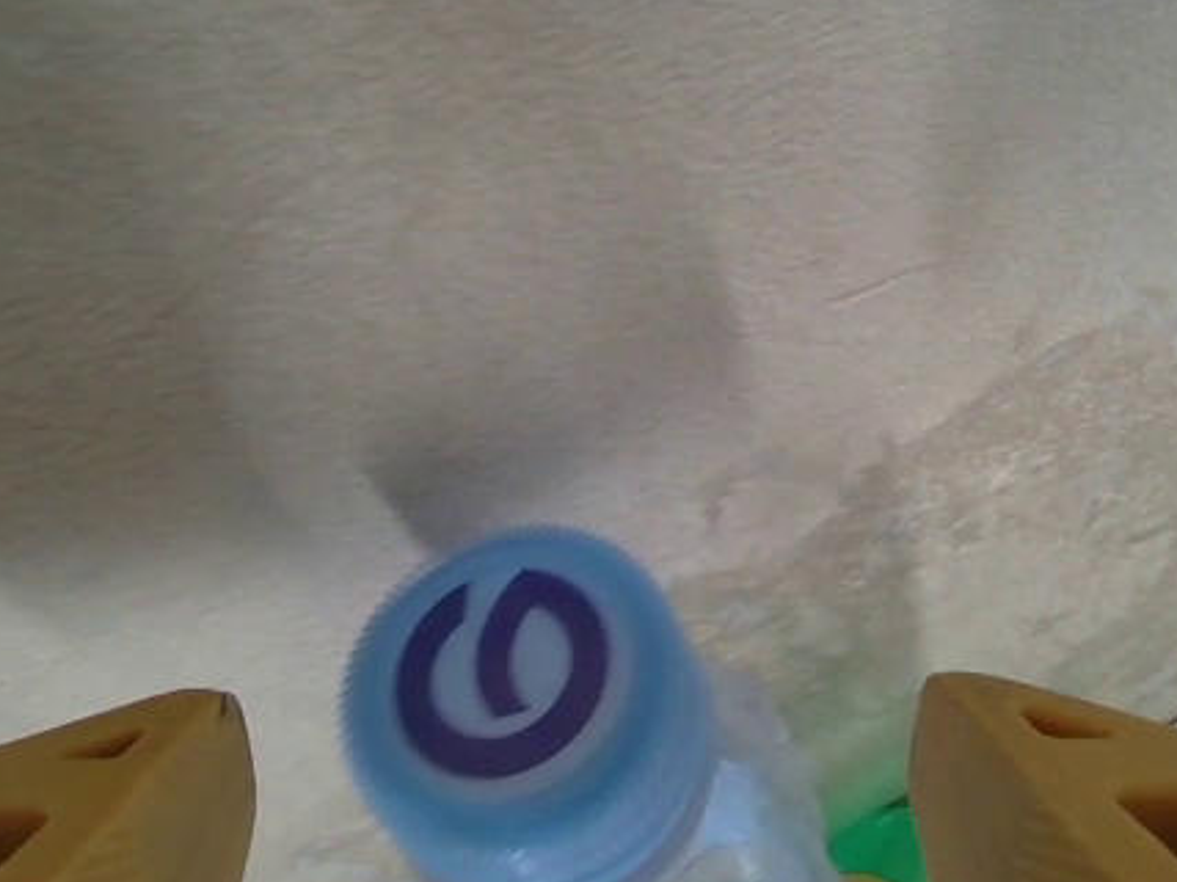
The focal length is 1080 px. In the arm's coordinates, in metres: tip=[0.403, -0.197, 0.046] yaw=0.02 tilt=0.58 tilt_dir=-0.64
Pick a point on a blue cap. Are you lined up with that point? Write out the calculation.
Blue cap: at (527, 712)
Going straight down, the gripper lands at: (571, 726)
Gap right in the picture ≈ -0.003 m
Gap up in the picture ≈ 0.005 m
Picture right, in the arm's axes = (cos(yaw), sin(yaw)) = (cos(0.02), sin(0.02)) = (1.000, 0.020)
Picture up, in the arm's axes = (-sin(yaw), cos(yaw)) = (-0.020, 1.000)
Move = gap right × picture right + gap up × picture up = -0.003 × (1.000, 0.020) + 0.005 × (-0.020, 1.000) = (-0.003, 0.005) m
New position = tip + move = (0.403, -0.197) + (-0.003, 0.005) = (0.400, -0.192) m
Length of the move = √((-0.003)² + 0.005²) = 0.006 m
Lined up (within 0.02 m)? 0.006 < 0.02, so yes
